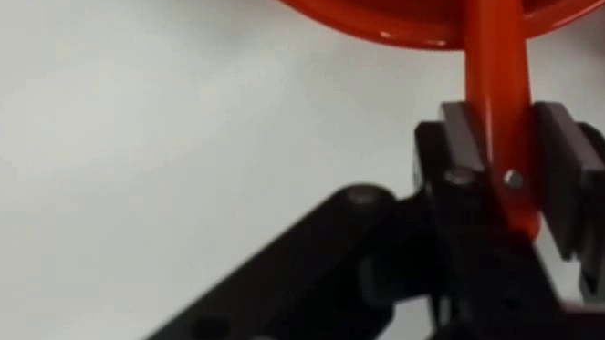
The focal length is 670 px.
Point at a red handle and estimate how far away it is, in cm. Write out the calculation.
Position in the image: (496, 77)
Edges: (466, 77), (527, 73)
Size in pixels = √((527 − 466)² + (77 − 73)²) = 61 px
Actual size ≈ 1.5 cm
Distance = focal length × actual size ÷ size in pixels = 670 × 1.5 ÷ 61 = 16.5 cm
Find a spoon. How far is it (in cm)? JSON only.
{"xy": [505, 134], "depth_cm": 16.1}
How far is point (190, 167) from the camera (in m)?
0.23
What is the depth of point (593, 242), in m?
0.13
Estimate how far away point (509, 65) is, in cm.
16.7
